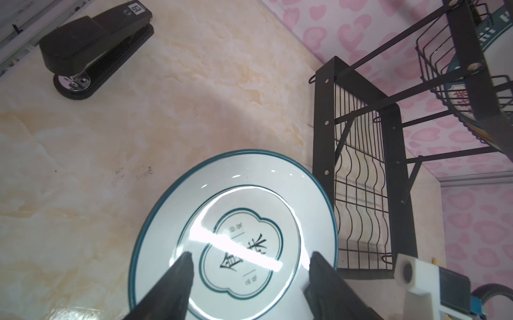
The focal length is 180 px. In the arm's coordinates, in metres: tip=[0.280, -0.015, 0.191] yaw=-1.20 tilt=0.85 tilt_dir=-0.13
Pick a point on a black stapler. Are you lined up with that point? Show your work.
Black stapler: at (88, 47)
Going straight down, the gripper lands at: (204, 241)
Gap right in the image ~ -0.122 m
Gap up in the image ~ 0.182 m
Image right, in the arm's axes = (cos(yaw), sin(yaw)) = (cos(-1.20), sin(-1.20)) = (0.362, -0.932)
Image up, in the arm's axes = (-sin(yaw), cos(yaw)) = (0.932, 0.362)
Move = gap right * image right + gap up * image up = -0.122 * (0.362, -0.932) + 0.182 * (0.932, 0.362) = (0.125, 0.180) m
Target = tip + move = (0.280, -0.015) + (0.125, 0.180) = (0.405, 0.165) m
Length of the move = sqrt(0.125**2 + 0.180**2) = 0.219 m
Lined up (within 0.02 m)? 0.219 >= 0.02, so no
